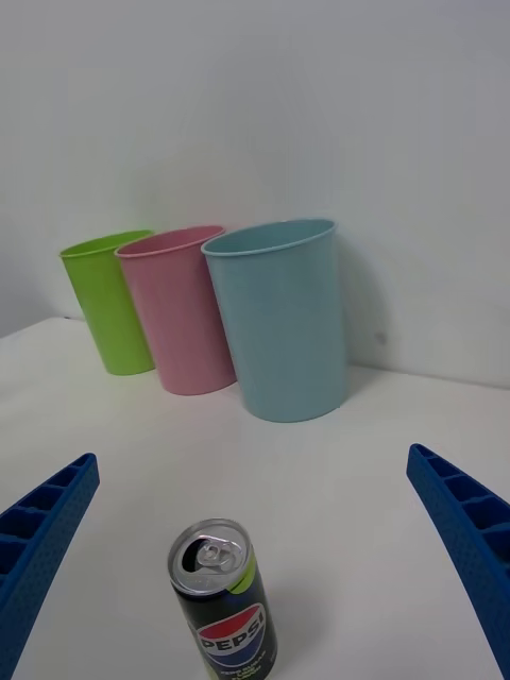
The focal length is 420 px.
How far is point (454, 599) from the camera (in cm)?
29.6
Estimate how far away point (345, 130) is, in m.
0.484
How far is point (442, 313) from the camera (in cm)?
51.6
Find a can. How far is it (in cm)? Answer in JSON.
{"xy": [221, 600], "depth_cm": 23.2}
